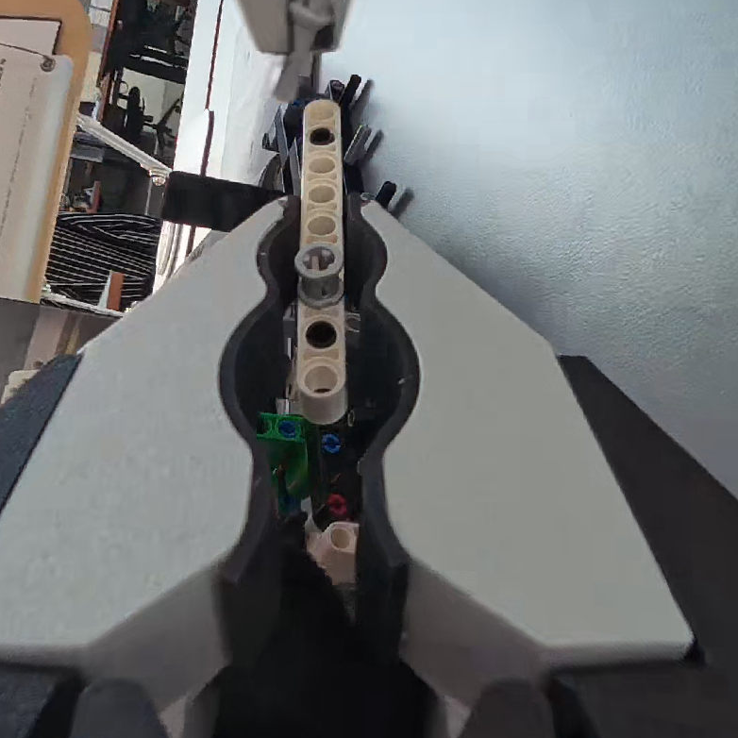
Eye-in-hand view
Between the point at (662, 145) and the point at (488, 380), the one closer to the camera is the point at (488, 380).
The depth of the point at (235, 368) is 0.094 meters.
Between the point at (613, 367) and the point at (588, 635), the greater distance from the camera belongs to the point at (613, 367).
